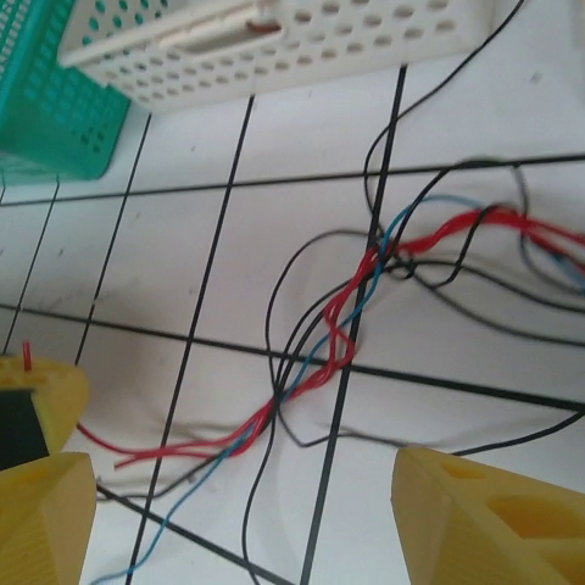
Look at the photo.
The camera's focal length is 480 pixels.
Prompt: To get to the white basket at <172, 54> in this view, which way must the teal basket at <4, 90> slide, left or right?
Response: Right.

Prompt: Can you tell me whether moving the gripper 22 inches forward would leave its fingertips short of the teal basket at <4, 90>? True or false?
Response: False.

